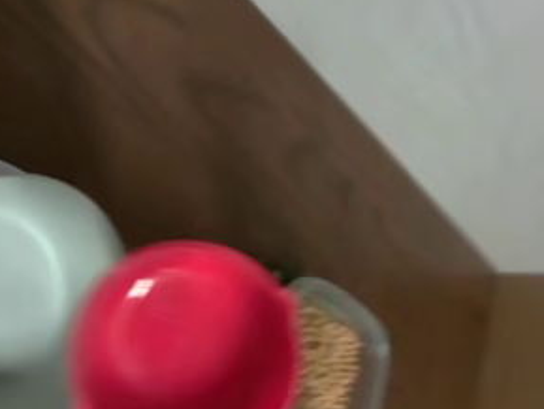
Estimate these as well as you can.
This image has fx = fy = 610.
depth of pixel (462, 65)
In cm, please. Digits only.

56.1

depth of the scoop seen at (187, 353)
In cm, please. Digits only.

17.4

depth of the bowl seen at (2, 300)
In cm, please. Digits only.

29.6

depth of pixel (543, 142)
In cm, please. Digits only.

64.7

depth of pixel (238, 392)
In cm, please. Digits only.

17.2

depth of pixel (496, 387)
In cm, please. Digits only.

93.2

